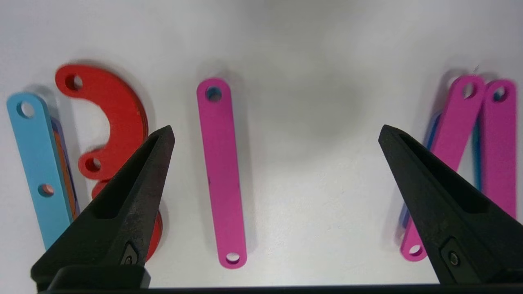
object width the lone pink bar at (222,171): 0.8 in
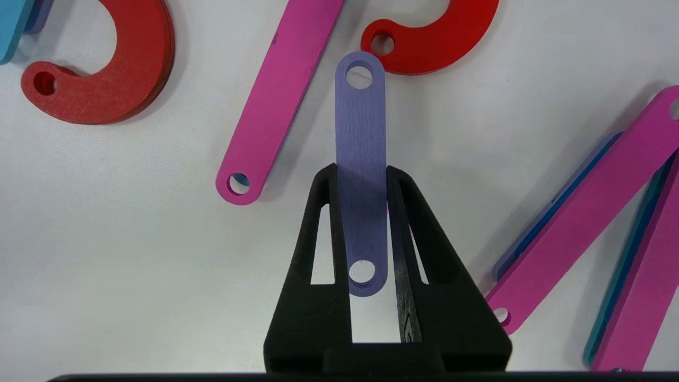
object width the short purple bar at (360,127): 0.7 in
